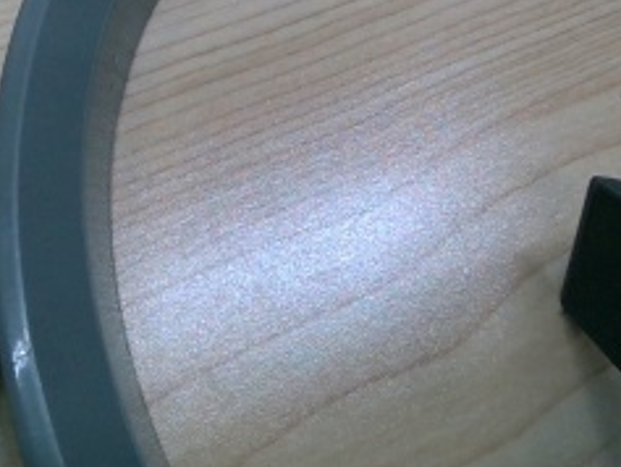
From the lens, the spot at pixel 381,77 is about 5 in away.
Seen from the camera, the spot at pixel 465,142 lies at a depth of 4 in.
Of the spot at pixel 150,127 and the spot at pixel 614,271, the one nearer the lens is the spot at pixel 614,271.
